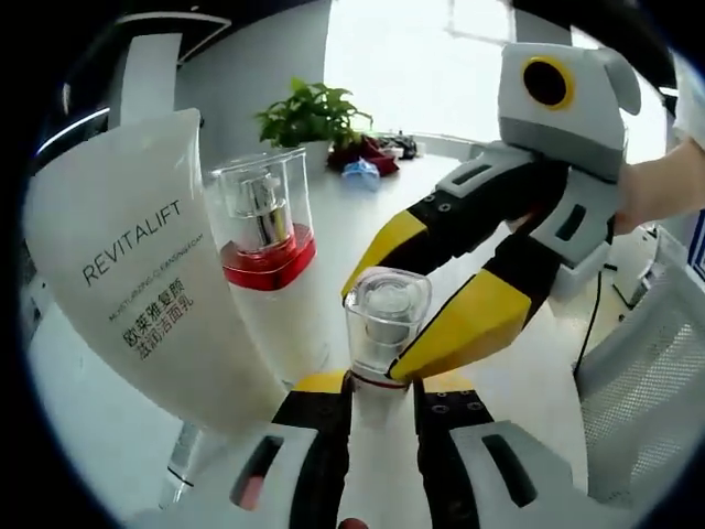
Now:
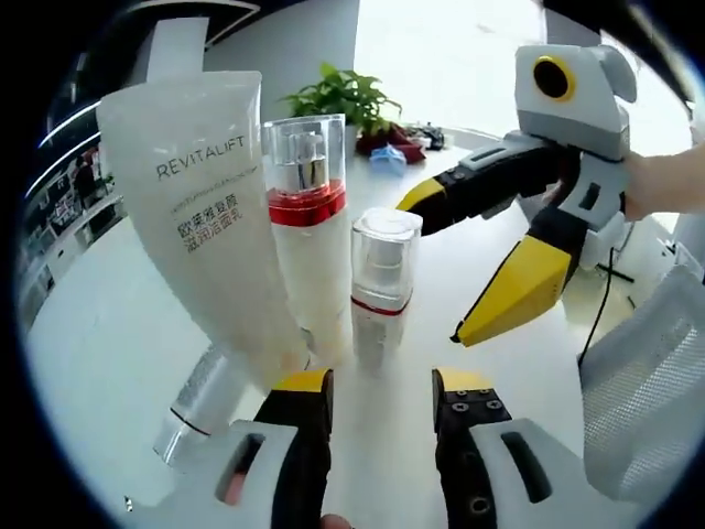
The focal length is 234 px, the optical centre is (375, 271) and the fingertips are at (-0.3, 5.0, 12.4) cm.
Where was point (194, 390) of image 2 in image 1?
[187, 450]
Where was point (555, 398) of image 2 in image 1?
[551, 403]
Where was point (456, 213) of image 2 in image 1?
[442, 253]
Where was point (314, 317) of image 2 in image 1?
[294, 373]
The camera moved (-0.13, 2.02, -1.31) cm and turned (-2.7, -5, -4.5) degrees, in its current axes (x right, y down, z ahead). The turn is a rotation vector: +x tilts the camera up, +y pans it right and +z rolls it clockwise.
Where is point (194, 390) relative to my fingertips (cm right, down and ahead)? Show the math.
In image 1: (187, 450)
Lens distortion: too large to triangulate
Estimated depth ≈ 10.9 cm
Right of the camera ≈ -12.6 cm
Down from the camera ≈ 8.3 cm
Offset = (right, down, depth) - fingertips = (-12.6, 8.3, 10.9) - (-0.3, 5.0, 12.4) = (-12.3, 3.3, -1.5) cm
Is that point where the fingertips would close? no
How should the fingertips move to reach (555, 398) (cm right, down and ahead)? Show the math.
In image 1: (551, 403)
Lens distortion: too large to triangulate
Estimated depth ≈ 13.9 cm
Right of the camera ≈ 16.3 cm
Down from the camera ≈ 11.5 cm
Offset = (right, down, depth) - fingertips = (16.3, 11.5, 13.9) - (-0.3, 5.0, 12.4) = (16.6, 6.5, 1.5) cm
Is that point where the fingertips would close? no
